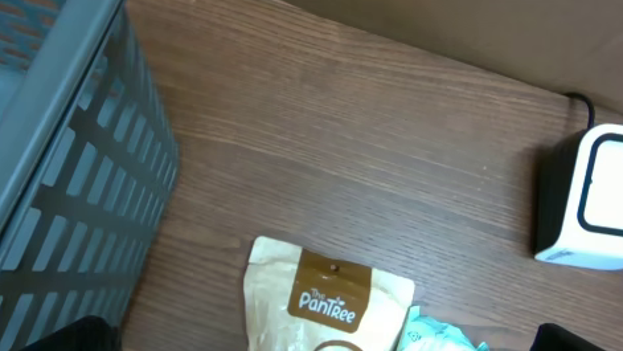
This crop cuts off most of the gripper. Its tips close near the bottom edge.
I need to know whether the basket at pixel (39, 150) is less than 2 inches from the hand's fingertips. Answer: No.
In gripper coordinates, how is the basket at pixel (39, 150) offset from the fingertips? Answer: Left: 3.5 inches, up: 1.0 inches, forward: 2.2 inches.
